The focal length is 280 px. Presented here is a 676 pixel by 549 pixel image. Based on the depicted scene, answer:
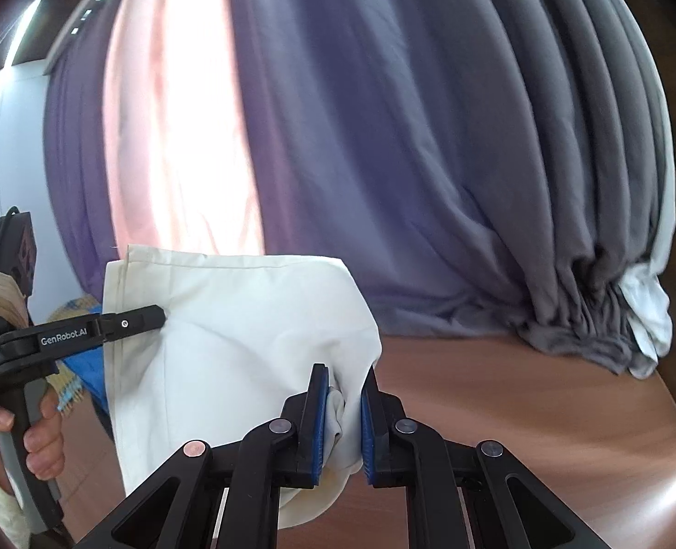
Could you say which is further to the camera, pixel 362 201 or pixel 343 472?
pixel 362 201

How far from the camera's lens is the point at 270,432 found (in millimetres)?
71

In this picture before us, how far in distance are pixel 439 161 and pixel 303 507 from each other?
0.42 meters

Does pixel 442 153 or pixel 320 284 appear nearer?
pixel 320 284

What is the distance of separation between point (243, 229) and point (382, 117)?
35.5 cm

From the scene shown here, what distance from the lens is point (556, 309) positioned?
36.9 centimetres

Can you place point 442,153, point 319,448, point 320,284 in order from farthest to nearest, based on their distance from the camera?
1. point 442,153
2. point 320,284
3. point 319,448

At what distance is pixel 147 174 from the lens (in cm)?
47.8

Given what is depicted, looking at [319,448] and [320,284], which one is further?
[320,284]

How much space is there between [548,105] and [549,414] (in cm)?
40.9

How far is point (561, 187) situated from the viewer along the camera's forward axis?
0.27m

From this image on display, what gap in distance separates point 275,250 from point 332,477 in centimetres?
50.3

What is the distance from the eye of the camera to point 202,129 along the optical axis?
450 millimetres

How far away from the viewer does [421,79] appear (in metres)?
0.35

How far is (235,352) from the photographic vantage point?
0.532 feet

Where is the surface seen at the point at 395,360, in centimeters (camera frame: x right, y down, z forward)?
(9.8, 14.6, 46.2)

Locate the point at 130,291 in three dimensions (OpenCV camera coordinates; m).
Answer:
(-0.159, 0.010, 0.173)

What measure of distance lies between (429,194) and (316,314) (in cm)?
31.4

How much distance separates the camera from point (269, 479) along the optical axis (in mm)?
54

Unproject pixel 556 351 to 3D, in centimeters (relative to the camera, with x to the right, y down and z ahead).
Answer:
(38.4, 12.6, 37.2)

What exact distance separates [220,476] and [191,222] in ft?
1.73

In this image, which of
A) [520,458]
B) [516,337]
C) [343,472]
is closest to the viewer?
[343,472]

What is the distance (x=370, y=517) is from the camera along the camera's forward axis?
206 mm
